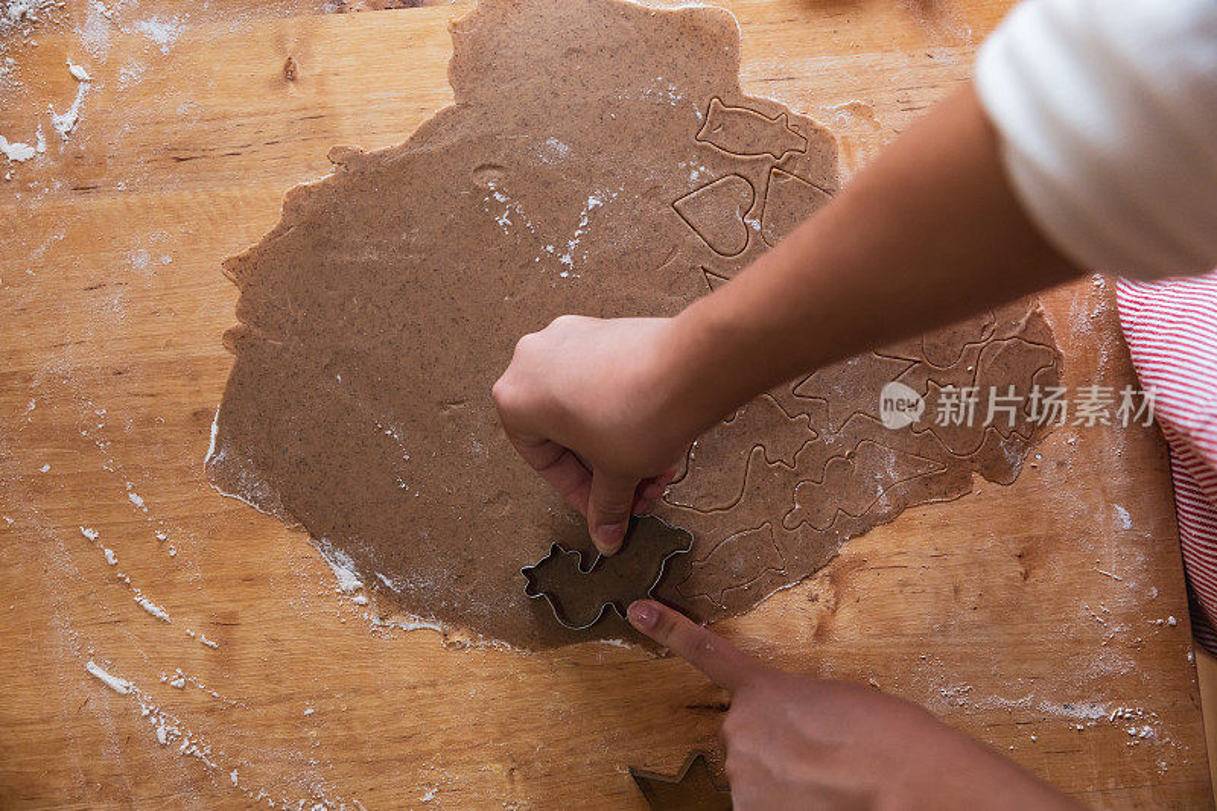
(1) depth from camera for the metal cookie cutter located at column 606, row 574
A) 51 cm
B) 81 cm
Solution: A)
(2) i need the depth for the point at column 778, row 609
A) 51 cm
B) 25 cm
C) 12 cm
Solution: A)
(3) The point at column 101, row 46 is how far from the camera?
A) 112 cm
B) 55 cm
C) 38 cm
D) 78 cm
Solution: B)
(4) Estimate the distance that separates the point at column 155, row 46 and the metal cookie cutter located at column 606, row 574.
A) 9 cm
B) 62 cm
C) 33 cm
D) 17 cm
Solution: C)
(5) Distance of the point at column 409, row 282 from the lens?
A) 53 cm
B) 36 cm
Solution: A)
